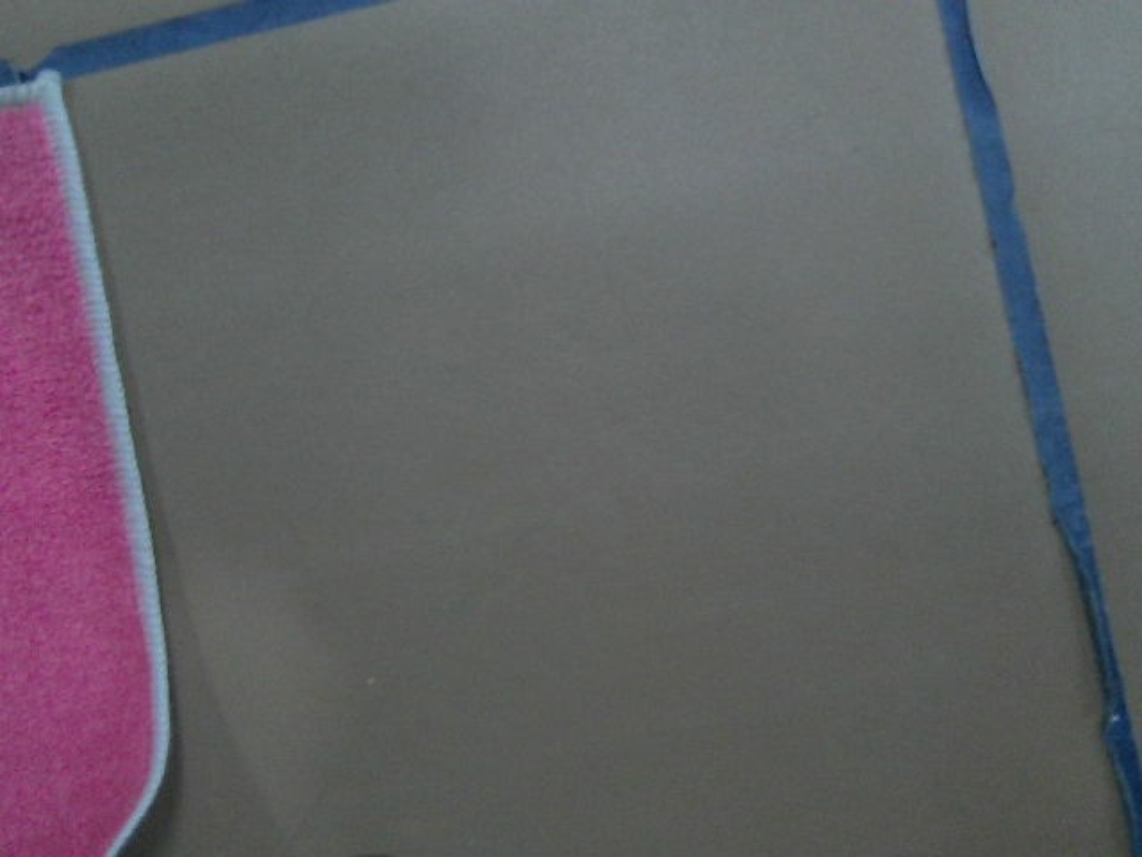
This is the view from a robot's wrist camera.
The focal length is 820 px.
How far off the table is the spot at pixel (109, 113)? 0 mm
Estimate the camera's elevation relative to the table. 242 mm
